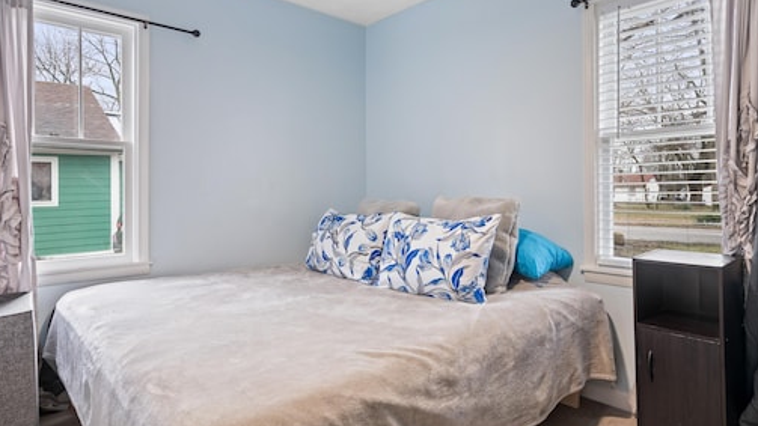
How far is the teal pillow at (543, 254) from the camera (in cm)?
248.7
